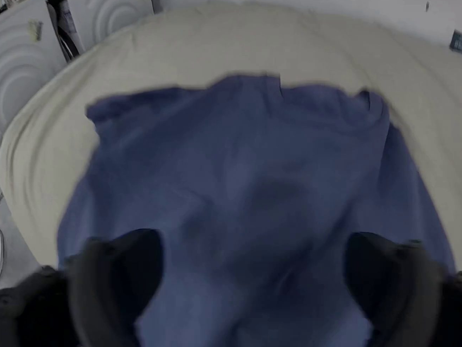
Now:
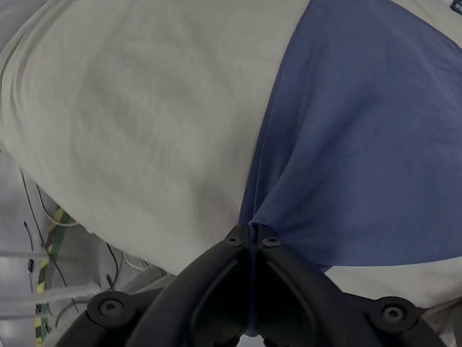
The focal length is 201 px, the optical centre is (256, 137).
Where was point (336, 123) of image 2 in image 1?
hidden
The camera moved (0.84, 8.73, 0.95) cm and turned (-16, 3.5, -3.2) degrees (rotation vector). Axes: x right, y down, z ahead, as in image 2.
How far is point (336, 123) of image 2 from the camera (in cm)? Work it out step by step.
In image 1: hidden, so can't triangulate
Depth by eye ≈ 17.4 cm
